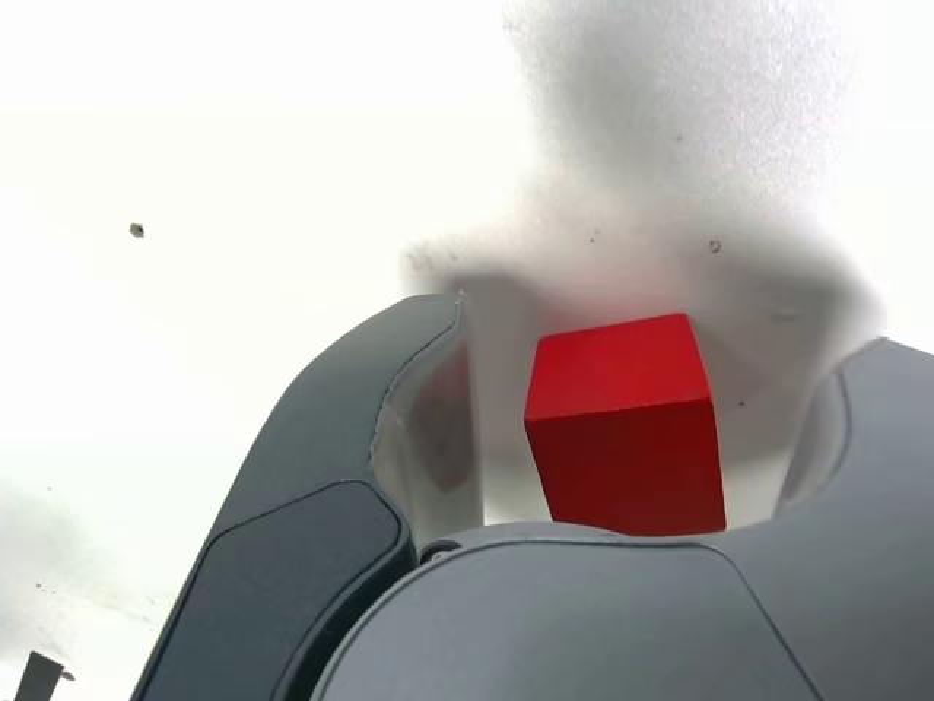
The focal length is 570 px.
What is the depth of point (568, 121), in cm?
13.1
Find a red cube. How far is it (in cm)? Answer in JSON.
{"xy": [620, 424], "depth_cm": 12.3}
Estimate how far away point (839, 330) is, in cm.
14.3
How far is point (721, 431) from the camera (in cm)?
16.4
